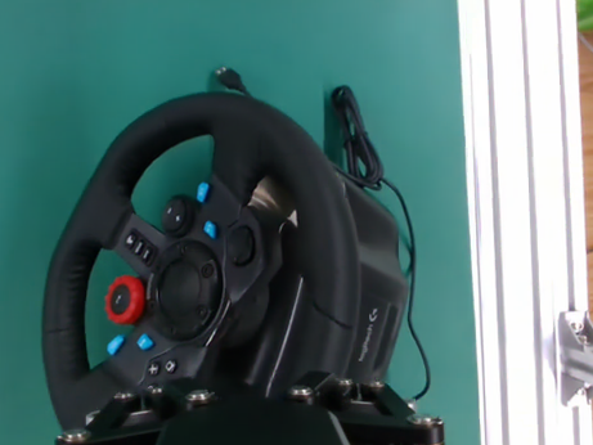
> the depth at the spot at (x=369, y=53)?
59.7 centimeters
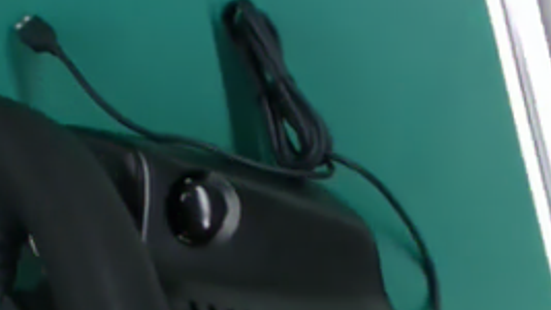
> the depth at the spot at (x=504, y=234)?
53.9 centimeters
